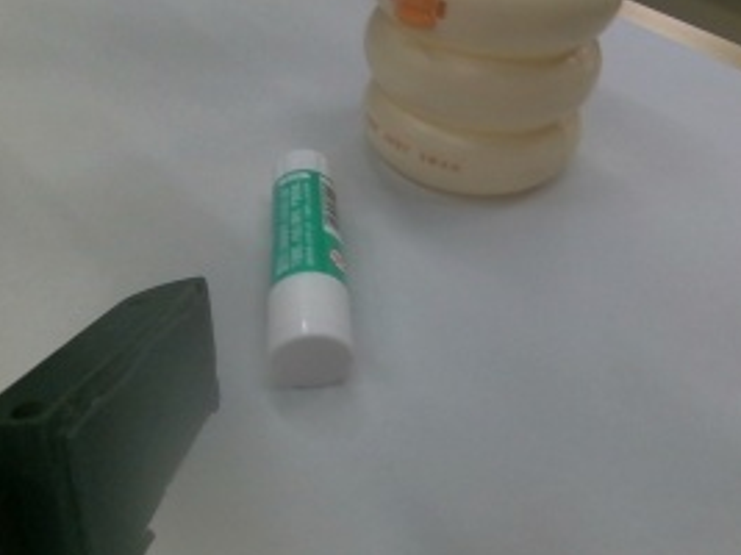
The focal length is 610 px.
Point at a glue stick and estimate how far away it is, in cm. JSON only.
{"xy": [312, 345], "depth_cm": 17.6}
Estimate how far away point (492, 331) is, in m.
0.21
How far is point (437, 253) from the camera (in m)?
0.24
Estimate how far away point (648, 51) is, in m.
0.41
